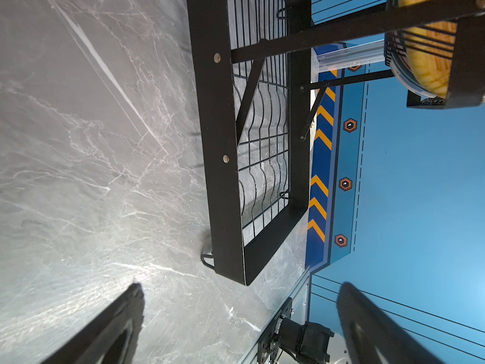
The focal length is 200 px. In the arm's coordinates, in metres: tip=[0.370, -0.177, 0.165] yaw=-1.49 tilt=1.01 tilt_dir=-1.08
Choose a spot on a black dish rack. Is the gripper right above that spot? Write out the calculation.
Black dish rack: pixel (232, 73)
Where the gripper would land: (95, 228)
Error right in the image: about 0.097 m
Error up in the image: about 0.133 m
Image right, in the arm's axes = (cos(yaw), sin(yaw)) = (cos(-1.49), sin(-1.49)) = (0.081, -0.997)
Image up, in the arm's axes = (-sin(yaw), cos(yaw)) = (0.997, 0.081)
Move = error right * image right + error up * image up = 0.097 * (0.081, -0.997) + 0.133 * (0.997, 0.081) = (0.140, -0.086) m
Target = tip + move = (0.370, -0.177) + (0.140, -0.086) = (0.510, -0.263) m
Distance to move = sqrt(0.140^2 + (-0.086)^2) = 0.164 m
Lined up (within 0.02 m)? 0.164 >= 0.02, so no
